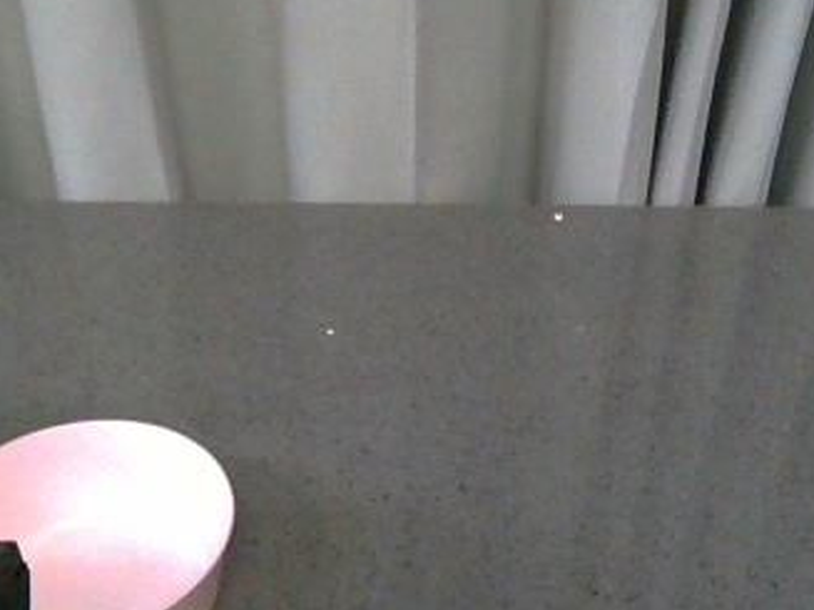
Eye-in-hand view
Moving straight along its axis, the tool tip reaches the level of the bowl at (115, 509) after 27 centimetres.
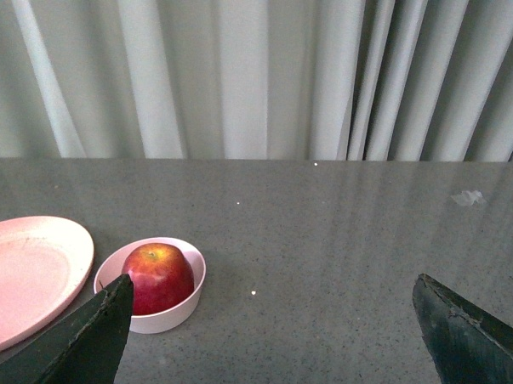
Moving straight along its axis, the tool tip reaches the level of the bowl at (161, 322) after 16 centimetres.
